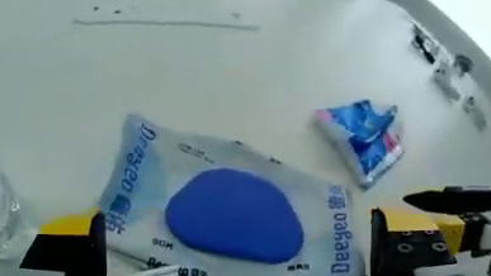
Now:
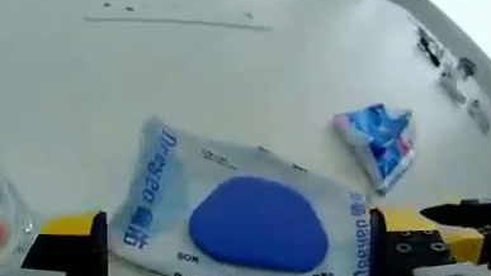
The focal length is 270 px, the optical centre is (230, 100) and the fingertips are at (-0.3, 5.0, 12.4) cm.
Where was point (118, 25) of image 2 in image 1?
[106, 28]
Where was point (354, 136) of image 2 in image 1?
[335, 130]
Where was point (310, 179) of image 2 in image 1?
[285, 172]
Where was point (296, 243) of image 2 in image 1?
[270, 234]
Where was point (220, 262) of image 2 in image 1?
[193, 249]
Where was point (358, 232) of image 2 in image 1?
[336, 225]
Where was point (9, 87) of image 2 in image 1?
[2, 87]
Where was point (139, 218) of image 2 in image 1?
[117, 205]
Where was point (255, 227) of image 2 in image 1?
[229, 217]
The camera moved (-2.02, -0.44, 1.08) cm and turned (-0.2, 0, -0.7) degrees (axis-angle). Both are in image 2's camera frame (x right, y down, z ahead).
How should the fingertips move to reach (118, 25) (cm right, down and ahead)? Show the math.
Same point in image 1: (106, 28)
Lens distortion: too large to triangulate
Depth ≈ 30.5 cm
Right of the camera ≈ -13.9 cm
Down from the camera ≈ -9.3 cm
From the fingertips = (right, down, depth) − fingertips = (-13.9, -9.3, 30.5) − (-0.3, 5.0, 12.4) = (-13.6, -14.3, 18.1) cm
Is that point where the fingertips would close? no
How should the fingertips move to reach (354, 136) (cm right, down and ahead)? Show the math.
Same point in image 1: (335, 130)
Lens distortion: too large to triangulate
Depth ≈ 27.3 cm
Right of the camera ≈ 13.7 cm
Down from the camera ≈ 3.9 cm
From the fingertips = (right, down, depth) − fingertips = (13.7, 3.9, 27.3) − (-0.3, 5.0, 12.4) = (14.0, -1.1, 14.9) cm
Is that point where the fingertips would close? no
